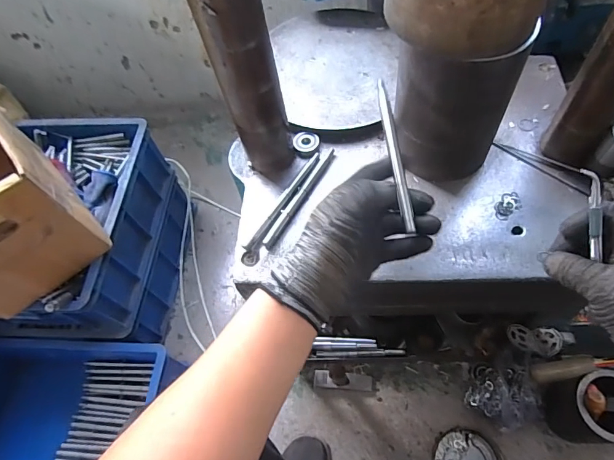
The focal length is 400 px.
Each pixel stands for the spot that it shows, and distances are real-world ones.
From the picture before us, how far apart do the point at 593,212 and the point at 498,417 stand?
536 mm

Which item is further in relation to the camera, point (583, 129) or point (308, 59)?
point (308, 59)

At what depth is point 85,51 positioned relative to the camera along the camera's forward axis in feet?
3.681

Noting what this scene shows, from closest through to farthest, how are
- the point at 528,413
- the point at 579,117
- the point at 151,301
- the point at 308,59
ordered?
the point at 579,117, the point at 308,59, the point at 528,413, the point at 151,301

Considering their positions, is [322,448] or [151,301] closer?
[322,448]

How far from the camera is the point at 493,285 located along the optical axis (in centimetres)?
69.5

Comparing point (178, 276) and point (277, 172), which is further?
point (178, 276)

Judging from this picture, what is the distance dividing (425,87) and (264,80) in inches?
6.73

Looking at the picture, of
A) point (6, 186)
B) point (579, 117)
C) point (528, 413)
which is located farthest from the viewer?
point (528, 413)

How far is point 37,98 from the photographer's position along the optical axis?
127.4 centimetres

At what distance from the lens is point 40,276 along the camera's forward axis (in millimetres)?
660

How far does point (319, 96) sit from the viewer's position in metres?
0.582

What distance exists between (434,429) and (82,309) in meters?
0.660

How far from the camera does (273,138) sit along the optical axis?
20.07 inches

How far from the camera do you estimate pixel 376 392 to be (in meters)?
0.794

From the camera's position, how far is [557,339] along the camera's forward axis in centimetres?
57.5

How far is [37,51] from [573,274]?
1318 millimetres

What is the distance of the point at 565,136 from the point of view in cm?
47.2

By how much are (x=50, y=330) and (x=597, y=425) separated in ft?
3.319

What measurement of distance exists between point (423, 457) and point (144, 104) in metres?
1.165

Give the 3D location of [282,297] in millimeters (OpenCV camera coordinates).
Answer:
(-18, 55, 323)

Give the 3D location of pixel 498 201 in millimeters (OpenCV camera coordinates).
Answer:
(243, -35, 486)

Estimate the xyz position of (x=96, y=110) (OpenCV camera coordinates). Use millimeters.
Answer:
(-617, -355, 1288)
